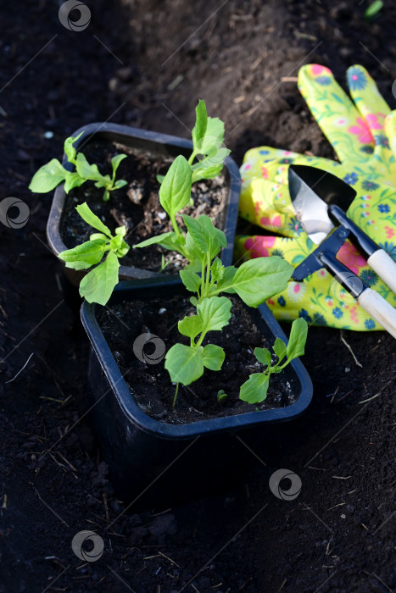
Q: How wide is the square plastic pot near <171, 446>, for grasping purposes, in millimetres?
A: About 109 mm across.
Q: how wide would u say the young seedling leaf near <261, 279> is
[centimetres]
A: Just about 1.9 cm.
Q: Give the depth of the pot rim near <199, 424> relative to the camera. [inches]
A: 16.5 in from the camera.
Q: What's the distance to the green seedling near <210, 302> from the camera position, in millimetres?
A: Roughly 412 mm from the viewpoint.
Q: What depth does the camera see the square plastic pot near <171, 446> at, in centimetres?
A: Estimated at 42.7 cm.
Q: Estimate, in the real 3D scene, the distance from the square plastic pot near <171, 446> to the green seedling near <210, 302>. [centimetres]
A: About 7.0 cm apart.
